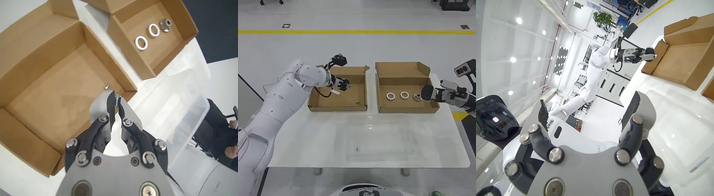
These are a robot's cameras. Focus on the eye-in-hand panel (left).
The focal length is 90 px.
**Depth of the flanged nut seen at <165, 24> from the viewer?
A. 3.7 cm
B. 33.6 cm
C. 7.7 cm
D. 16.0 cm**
B. 33.6 cm

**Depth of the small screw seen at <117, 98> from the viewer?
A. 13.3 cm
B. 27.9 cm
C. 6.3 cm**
A. 13.3 cm

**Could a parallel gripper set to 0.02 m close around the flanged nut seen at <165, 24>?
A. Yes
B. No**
B. No

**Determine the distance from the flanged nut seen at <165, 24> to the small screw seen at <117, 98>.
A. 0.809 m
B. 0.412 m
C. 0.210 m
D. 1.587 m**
B. 0.412 m

